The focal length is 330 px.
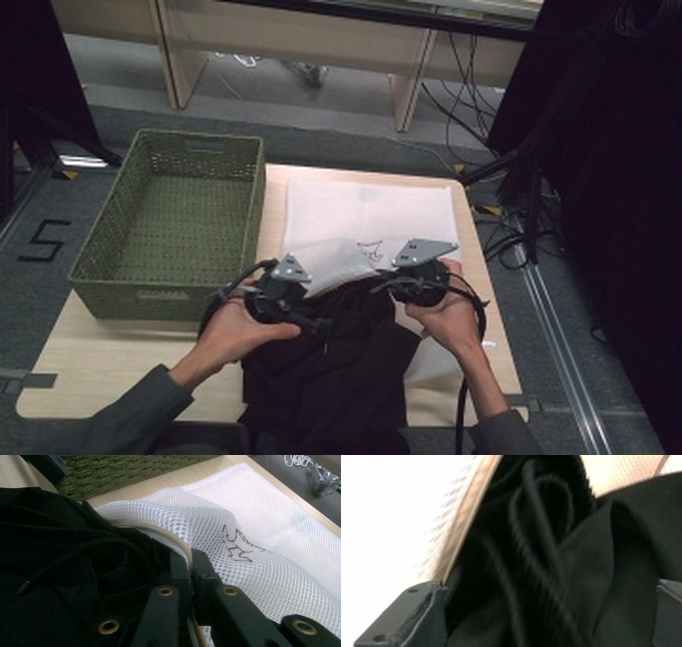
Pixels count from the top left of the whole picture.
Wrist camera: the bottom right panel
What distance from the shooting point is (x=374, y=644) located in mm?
63

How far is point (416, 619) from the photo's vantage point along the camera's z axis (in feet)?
0.249

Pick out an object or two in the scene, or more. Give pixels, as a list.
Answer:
- drawstring cord (537, 548)

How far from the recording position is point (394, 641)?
0.064m

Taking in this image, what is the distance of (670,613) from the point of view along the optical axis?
0.283 ft

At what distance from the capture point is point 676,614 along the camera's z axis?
3.30 inches

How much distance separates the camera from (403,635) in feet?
0.222
